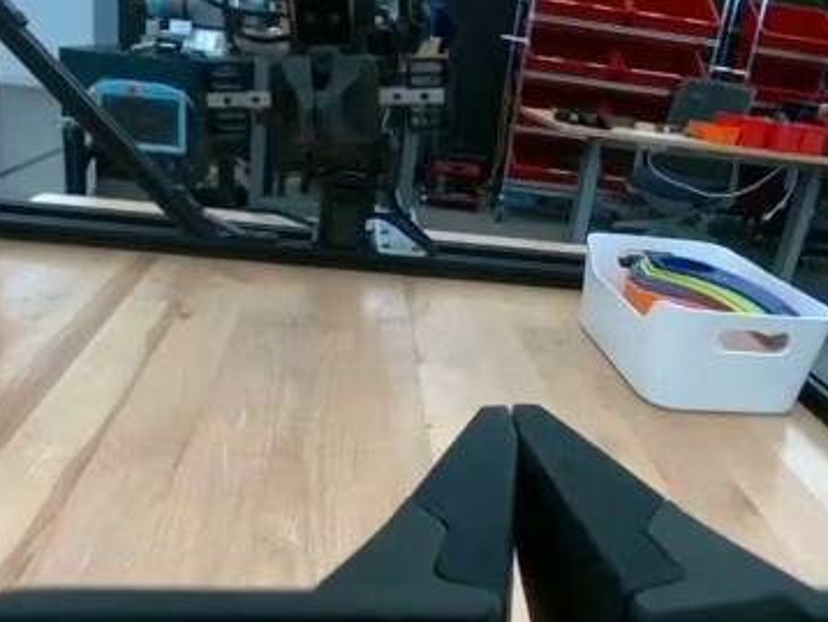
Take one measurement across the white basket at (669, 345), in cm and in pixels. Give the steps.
Physical size ≈ 18.6 cm
Opposite edges: (582, 314), (824, 339)
Size in the image = √((824 - 582)² + (339 - 314)²) = 243 px
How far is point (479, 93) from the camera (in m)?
3.786
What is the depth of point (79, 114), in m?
0.657
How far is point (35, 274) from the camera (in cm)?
62.1
